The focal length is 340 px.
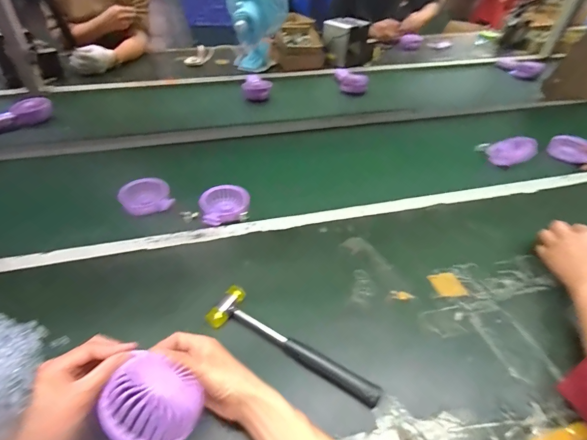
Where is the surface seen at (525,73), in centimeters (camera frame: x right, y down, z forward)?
(83.8, -53.2, 127.2)

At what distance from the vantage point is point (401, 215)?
66.3cm

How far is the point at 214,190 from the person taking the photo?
2.206 ft

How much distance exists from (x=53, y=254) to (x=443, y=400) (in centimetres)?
61.0

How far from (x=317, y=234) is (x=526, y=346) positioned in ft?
1.11

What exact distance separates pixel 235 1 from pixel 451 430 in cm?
124.1

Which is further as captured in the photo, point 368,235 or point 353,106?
point 353,106

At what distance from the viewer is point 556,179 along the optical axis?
0.79 meters

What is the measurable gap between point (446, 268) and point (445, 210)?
14.4cm

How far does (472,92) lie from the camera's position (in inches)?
49.49

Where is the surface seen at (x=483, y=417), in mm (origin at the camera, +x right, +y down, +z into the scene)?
(228, 238, 420)

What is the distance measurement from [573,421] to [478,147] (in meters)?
0.64

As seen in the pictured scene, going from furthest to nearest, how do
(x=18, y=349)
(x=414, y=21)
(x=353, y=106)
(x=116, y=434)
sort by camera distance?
(x=414, y=21), (x=353, y=106), (x=18, y=349), (x=116, y=434)

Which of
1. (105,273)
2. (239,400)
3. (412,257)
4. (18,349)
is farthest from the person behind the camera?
(412,257)

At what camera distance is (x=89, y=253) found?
532 mm

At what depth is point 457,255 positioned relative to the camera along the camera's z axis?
1.981 feet

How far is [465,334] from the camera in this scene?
1.620ft

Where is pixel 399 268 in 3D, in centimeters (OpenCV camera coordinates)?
(17.6, 8.2, 57.8)

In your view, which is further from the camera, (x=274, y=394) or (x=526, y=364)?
(x=526, y=364)

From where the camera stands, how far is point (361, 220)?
2.120 feet

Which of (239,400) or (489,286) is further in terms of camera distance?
(489,286)

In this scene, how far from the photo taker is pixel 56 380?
1.034 ft

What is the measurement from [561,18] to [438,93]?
641 mm
